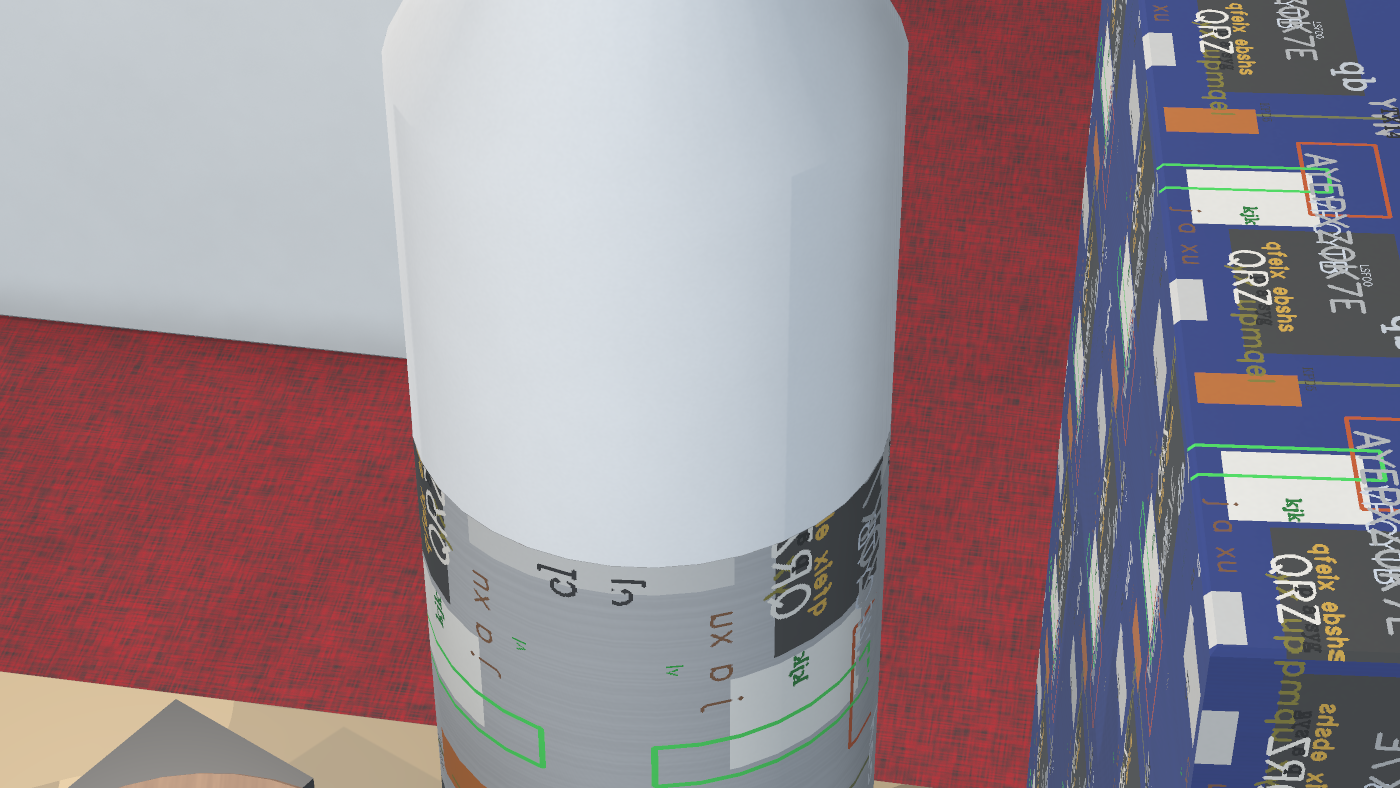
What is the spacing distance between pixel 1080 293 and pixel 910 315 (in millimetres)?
1313

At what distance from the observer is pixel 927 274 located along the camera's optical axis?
1857 millimetres

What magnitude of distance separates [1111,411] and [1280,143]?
64 mm

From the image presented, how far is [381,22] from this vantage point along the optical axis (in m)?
1.64

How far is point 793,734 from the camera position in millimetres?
551

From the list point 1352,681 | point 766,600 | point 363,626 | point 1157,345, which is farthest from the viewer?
point 363,626

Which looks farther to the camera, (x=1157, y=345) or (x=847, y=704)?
(x=847, y=704)

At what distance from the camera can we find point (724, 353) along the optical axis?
0.49 metres

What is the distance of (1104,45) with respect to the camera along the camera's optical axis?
482mm

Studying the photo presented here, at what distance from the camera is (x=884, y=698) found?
61.81 inches

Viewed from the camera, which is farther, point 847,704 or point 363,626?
point 363,626

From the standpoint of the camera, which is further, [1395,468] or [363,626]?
[363,626]

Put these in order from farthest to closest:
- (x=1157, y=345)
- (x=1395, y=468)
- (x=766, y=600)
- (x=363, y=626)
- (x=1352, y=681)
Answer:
(x=363, y=626), (x=766, y=600), (x=1157, y=345), (x=1395, y=468), (x=1352, y=681)

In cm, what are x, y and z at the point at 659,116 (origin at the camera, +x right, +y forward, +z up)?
(-0.6, 46.1, 4.3)

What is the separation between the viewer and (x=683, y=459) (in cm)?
49.8

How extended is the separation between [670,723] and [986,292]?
132.4 centimetres

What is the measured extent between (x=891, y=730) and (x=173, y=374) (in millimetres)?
510

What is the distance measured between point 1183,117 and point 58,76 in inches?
54.08

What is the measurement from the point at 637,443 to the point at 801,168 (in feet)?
0.19

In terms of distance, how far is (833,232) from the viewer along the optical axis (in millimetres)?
483

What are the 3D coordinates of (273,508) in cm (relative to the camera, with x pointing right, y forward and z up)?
(-24.2, 168.9, -6.5)

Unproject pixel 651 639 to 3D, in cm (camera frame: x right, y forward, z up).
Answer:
(-0.9, 52.3, -4.3)

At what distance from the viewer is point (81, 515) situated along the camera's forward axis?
168.4 centimetres
